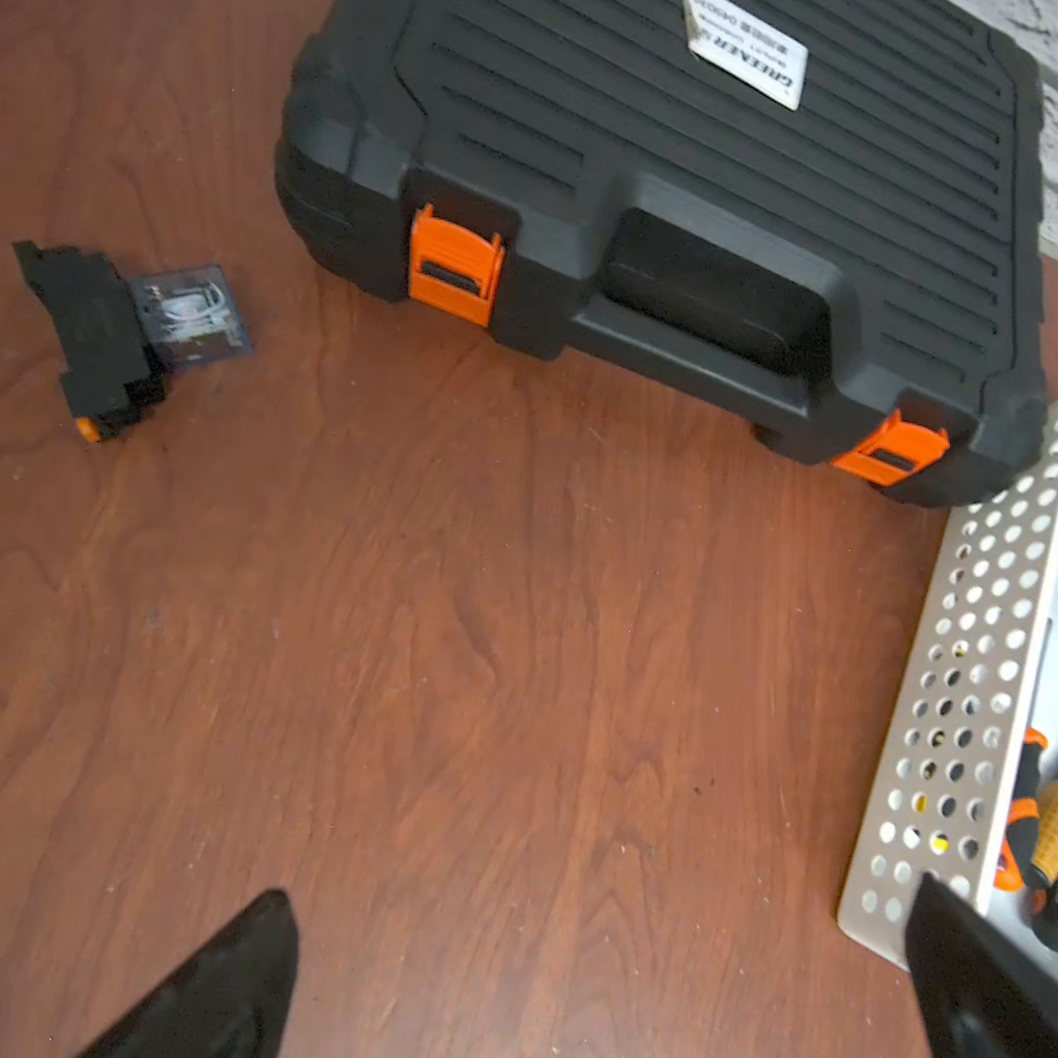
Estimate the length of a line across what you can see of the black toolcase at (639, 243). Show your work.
Physical size ~ 36.3 cm
Endpoints: (306, 243), (1037, 243)
Size in pixels = 1037 - 306 = 731 px
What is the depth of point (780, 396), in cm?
29.4
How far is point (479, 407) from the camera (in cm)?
30.4
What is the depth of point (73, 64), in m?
0.28
